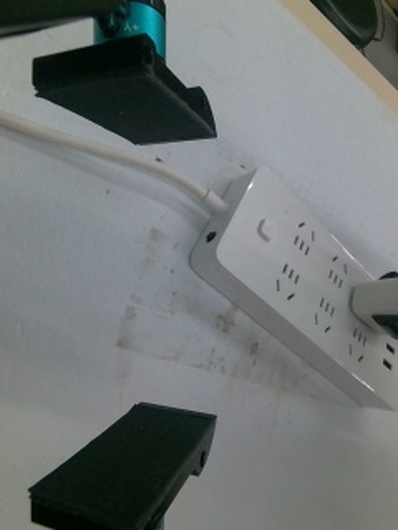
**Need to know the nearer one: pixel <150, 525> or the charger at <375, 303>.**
Pixel <150, 525> is the nearer one.

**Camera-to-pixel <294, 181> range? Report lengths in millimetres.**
Roughly 313 mm from the viewpoint.

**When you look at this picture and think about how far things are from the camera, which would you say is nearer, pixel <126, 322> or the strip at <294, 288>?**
Should be pixel <126, 322>.

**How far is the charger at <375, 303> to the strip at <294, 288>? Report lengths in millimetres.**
Estimated: 68 mm.

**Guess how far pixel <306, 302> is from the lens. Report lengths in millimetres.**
Approximately 253 mm.

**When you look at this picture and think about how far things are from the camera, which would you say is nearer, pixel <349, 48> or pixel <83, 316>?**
Pixel <83, 316>.

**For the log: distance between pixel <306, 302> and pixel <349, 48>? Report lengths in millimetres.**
Straight line: 370 mm.

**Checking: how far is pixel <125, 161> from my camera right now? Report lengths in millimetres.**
It's about 220 mm away.

